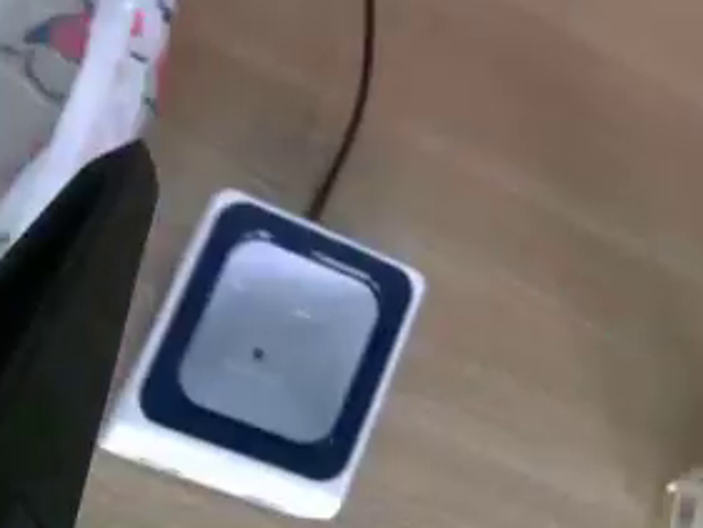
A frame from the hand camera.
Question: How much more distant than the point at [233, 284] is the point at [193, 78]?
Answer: 6.6 cm

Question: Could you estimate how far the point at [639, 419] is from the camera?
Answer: 43.0 cm

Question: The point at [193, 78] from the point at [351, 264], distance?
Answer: 12.6 cm

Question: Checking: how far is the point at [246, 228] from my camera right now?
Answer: 32.0 cm

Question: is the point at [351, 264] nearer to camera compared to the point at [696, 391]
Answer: yes

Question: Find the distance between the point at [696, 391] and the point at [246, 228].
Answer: 27.5 cm

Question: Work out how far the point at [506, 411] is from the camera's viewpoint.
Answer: 41.0 cm

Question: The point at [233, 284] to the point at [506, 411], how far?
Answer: 16.7 cm

